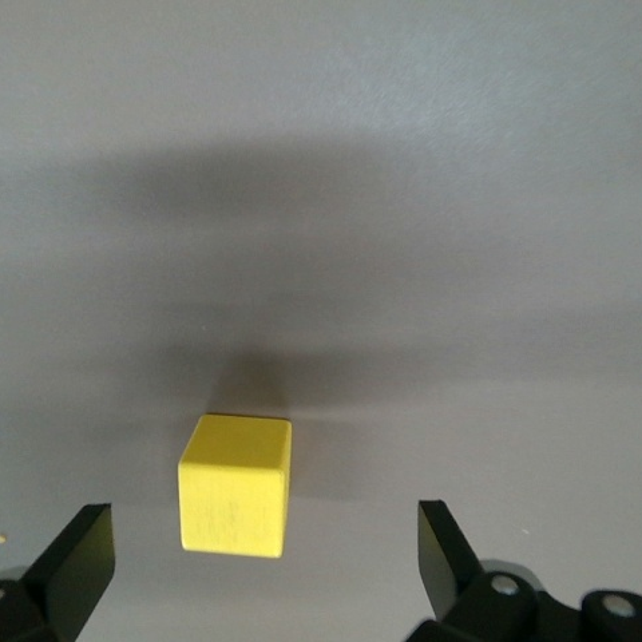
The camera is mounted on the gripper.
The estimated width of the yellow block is 5.0 centimeters.
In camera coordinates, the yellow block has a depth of 24.0 centimeters.
